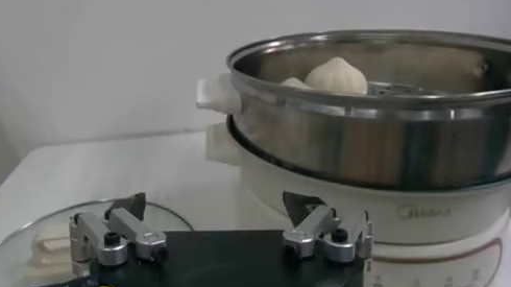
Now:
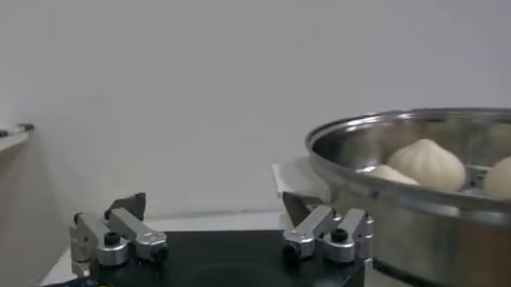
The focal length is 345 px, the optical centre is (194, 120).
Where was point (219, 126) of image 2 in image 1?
[161, 48]
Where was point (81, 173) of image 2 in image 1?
[24, 96]
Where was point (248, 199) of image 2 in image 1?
[189, 119]
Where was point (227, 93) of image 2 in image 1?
[168, 15]
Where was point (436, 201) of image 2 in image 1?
[315, 103]
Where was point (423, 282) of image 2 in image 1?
[303, 169]
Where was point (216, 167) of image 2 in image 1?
[158, 88]
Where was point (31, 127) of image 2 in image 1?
out of view
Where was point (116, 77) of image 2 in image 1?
out of view
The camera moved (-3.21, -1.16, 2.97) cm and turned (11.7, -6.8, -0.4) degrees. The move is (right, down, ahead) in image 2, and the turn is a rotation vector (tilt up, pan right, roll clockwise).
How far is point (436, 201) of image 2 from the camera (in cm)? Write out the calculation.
Same point in image 1: (315, 103)
Lens distortion: small
With the camera's turn undone = (315, 103) rotated by (-11.7, 6.8, 0.4) degrees = (365, 176)
Shift in x = 365 - 436 = -71 px
Pixels from centre = 365 - 194 = 171 px
Depth = (focal length * move right - pixels from centre * move ahead) / shift = (345 * (-3.21) - 171 * 2.97) / (-71) = (-1107.45 - 507.87) / (-71) = -1615.32 / (-71) = 22.8 cm
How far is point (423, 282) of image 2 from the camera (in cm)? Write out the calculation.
Same point in image 1: (303, 169)
Lens distortion: small
With the camera's turn undone = (303, 169) rotated by (-11.7, 6.8, 0.4) degrees = (357, 250)
Shift in x = 357 - 423 = -66 px
Pixels from centre = 357 - 194 = 163 px
Depth = (focal length * move right - pixels from centre * move ahead) / shift = (345 * (-3.21) - 163 * 2.97) / (-66) = (-1107.45 - 484.11) / (-66) = -1591.56 / (-66) = 24.1 cm
